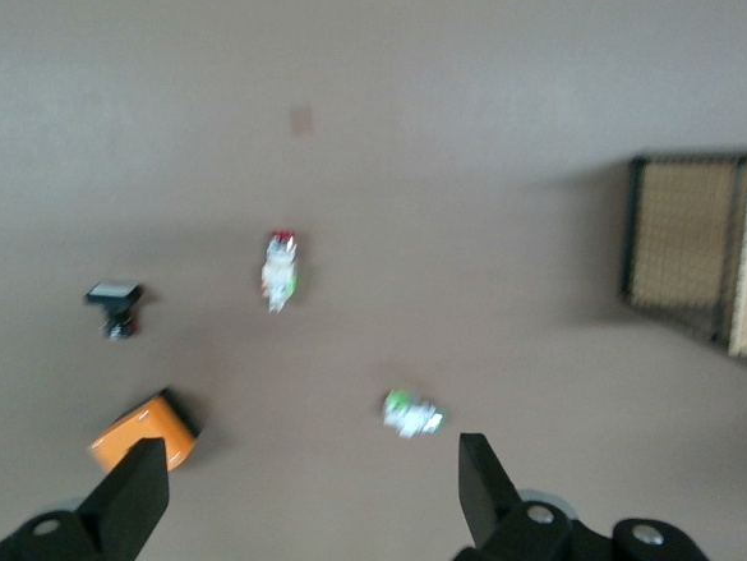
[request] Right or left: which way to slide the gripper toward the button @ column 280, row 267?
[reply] Left.
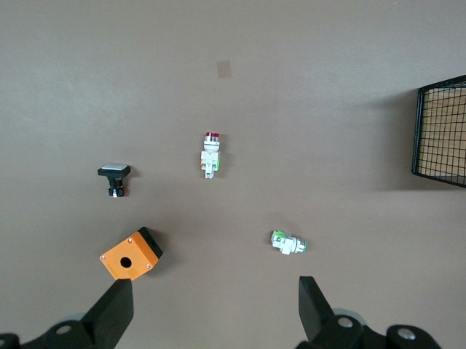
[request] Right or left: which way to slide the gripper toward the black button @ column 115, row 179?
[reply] Left.
